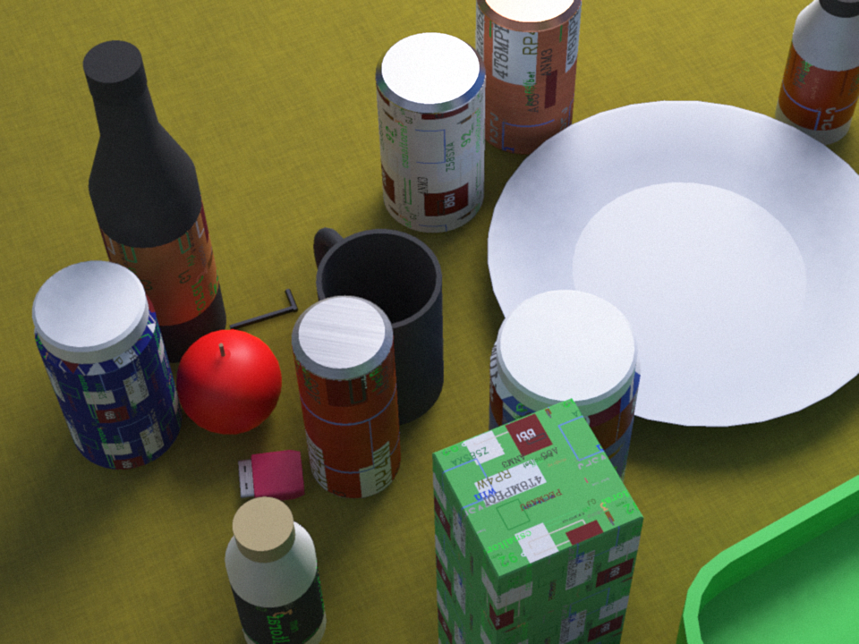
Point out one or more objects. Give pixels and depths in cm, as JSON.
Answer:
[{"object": "plate", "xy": [696, 253], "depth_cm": 102.4}, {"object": "can", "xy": [527, 69], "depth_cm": 100.9}]

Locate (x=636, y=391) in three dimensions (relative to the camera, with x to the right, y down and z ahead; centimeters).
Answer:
(10.8, 3.6, 83.9)

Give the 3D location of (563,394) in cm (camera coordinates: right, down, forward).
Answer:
(6.8, 3.7, 81.3)

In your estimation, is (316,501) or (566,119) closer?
(316,501)

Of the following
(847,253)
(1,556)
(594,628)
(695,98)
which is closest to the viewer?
(594,628)

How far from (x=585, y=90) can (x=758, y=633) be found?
413mm

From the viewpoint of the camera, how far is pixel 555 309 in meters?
0.844

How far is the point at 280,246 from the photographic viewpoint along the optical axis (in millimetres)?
1039

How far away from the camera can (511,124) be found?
41.45 inches

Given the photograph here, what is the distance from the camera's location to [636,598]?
891 mm

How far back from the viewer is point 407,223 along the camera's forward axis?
1036 mm

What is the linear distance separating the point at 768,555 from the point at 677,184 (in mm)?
279

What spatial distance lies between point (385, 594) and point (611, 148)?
347 mm

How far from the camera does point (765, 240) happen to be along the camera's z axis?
3.377 ft

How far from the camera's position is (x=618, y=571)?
715 millimetres

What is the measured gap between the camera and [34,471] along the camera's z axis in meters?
0.945

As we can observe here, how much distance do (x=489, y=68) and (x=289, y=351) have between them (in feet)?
0.727
